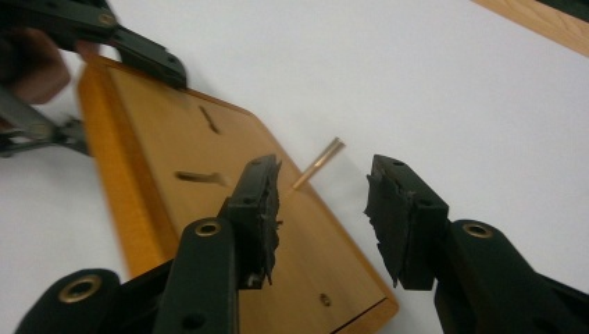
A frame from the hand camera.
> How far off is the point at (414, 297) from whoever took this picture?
172 millimeters.
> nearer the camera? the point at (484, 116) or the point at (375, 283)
The point at (375, 283).
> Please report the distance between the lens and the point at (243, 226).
66 millimeters.
